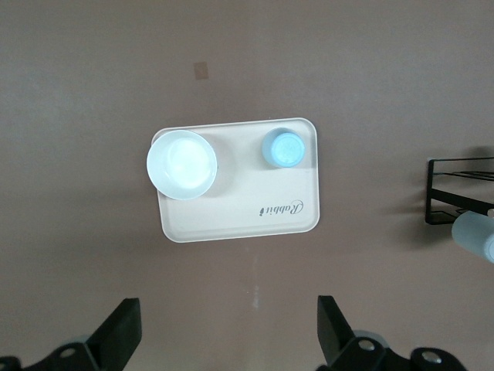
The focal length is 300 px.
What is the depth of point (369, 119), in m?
0.562
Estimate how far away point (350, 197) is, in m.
0.588
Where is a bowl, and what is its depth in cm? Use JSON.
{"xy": [182, 164], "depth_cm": 54.7}
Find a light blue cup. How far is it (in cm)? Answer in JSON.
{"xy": [283, 148], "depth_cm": 47.8}
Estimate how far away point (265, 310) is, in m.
0.623
